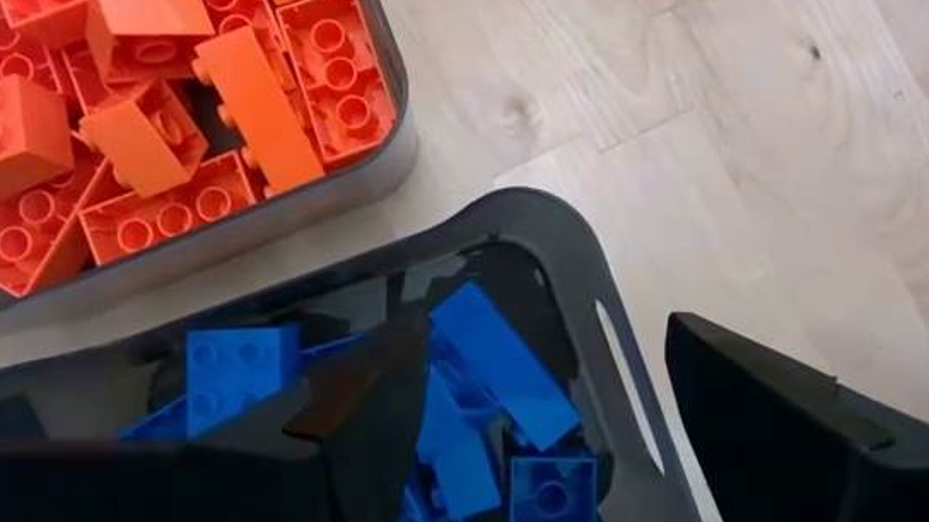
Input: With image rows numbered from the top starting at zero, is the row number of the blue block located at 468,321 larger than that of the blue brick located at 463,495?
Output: No.
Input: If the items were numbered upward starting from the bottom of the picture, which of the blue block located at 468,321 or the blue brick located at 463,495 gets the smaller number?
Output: The blue brick.
